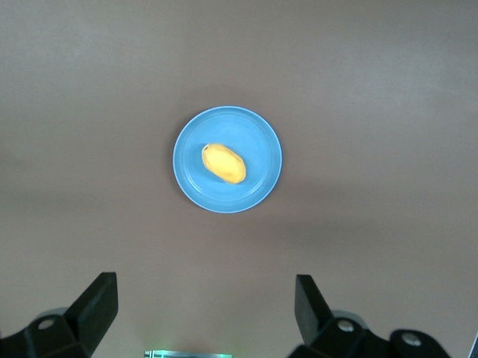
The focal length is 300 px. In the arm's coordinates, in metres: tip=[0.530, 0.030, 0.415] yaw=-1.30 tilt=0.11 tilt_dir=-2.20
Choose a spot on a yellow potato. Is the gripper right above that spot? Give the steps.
Yellow potato: pixel (220, 159)
Where the gripper would land: (205, 163)
Error right in the picture ≈ 0.026 m
Error up in the picture ≈ 0.007 m
Picture right, in the arm's axes = (cos(yaw), sin(yaw)) = (cos(-1.30), sin(-1.30)) = (0.267, -0.964)
Picture up, in the arm's axes = (-sin(yaw), cos(yaw)) = (0.964, 0.267)
Move = error right × picture right + error up × picture up = 0.026 × (0.267, -0.964) + 0.007 × (0.964, 0.267) = (0.014, -0.023) m
Goal = tip + move = (0.530, 0.030) + (0.014, -0.023) = (0.544, 0.007) m
Distance to move = √(0.014² + (-0.023)²) = 0.027 m
Lined up (within 0.02 m)? 0.027 ≥ 0.02, so no
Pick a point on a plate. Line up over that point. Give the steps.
Plate: pixel (235, 126)
Where the gripper would land: (205, 163)
Error right in the picture ≈ 0.055 m
Error up in the picture ≈ 0.059 m
Picture right, in the arm's axes = (cos(yaw), sin(yaw)) = (cos(-1.30), sin(-1.30)) = (0.267, -0.964)
Picture up, in the arm's axes = (-sin(yaw), cos(yaw)) = (0.964, 0.267)
Move = error right × picture right + error up × picture up = 0.055 × (0.267, -0.964) + 0.059 × (0.964, 0.267) = (0.072, -0.037) m
Goal = tip + move = (0.530, 0.030) + (0.072, -0.037) = (0.602, -0.007) m
Distance to move = √(0.072² + (-0.037)²) = 0.081 m
Lined up to begin with (within 0.02 m)? 0.081 ≥ 0.02, so no
